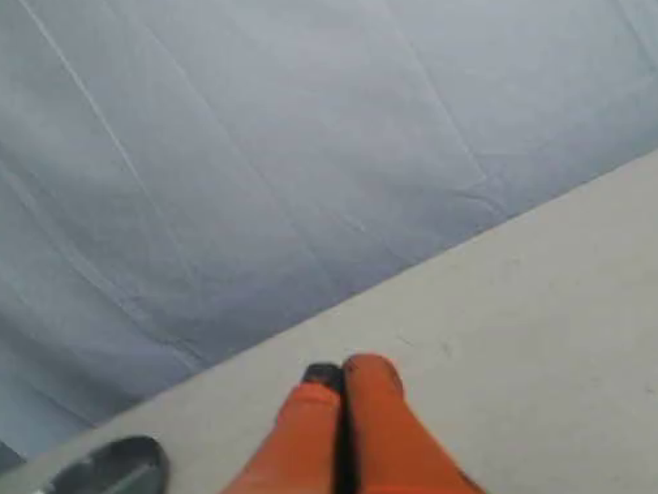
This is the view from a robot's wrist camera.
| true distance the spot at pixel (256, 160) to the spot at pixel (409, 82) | 0.224 m |
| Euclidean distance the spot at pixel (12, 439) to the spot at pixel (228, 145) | 0.685 m |
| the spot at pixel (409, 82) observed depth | 0.781 m |
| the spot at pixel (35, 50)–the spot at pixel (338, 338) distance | 0.516 m |
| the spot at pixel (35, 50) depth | 0.801 m |
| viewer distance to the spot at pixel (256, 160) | 0.848 m |
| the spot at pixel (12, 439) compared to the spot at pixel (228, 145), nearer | the spot at pixel (228, 145) |
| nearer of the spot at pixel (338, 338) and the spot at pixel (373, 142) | the spot at pixel (338, 338) |
